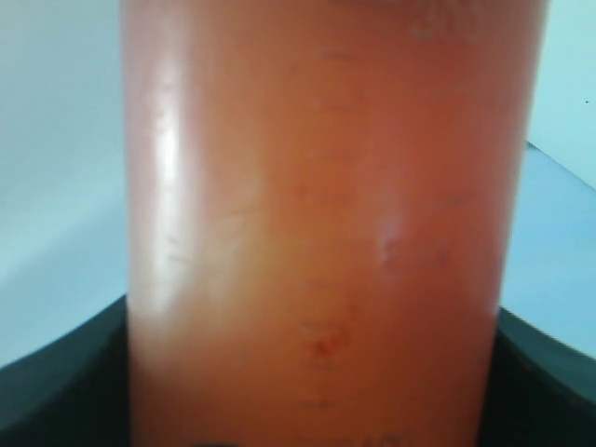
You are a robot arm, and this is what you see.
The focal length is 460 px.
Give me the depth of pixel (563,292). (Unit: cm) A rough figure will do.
52 cm.
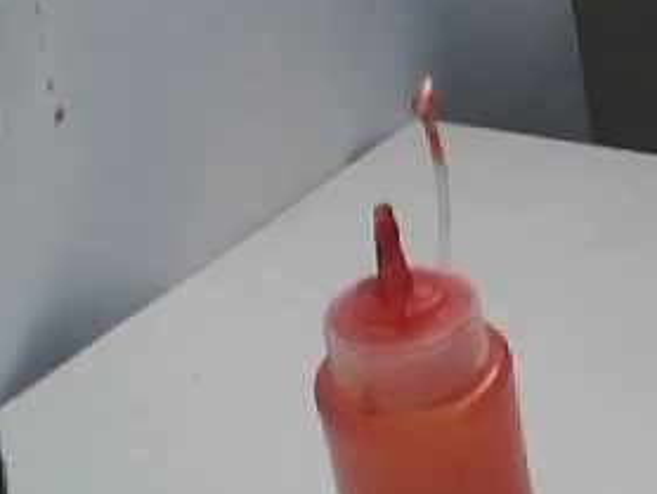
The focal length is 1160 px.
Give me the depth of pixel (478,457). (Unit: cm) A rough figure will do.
37 cm.
